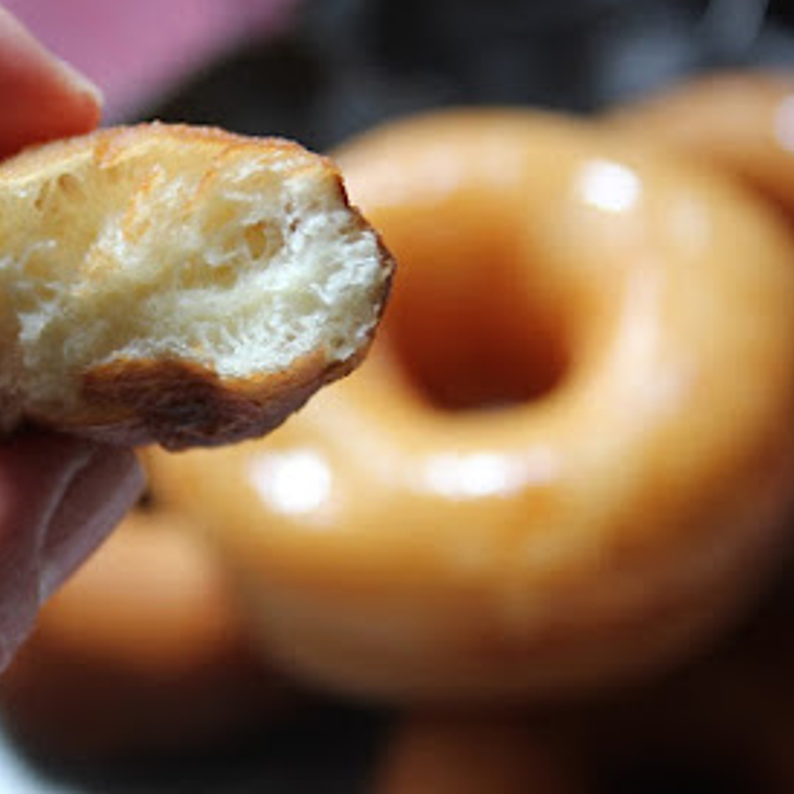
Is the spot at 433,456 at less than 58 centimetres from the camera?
yes
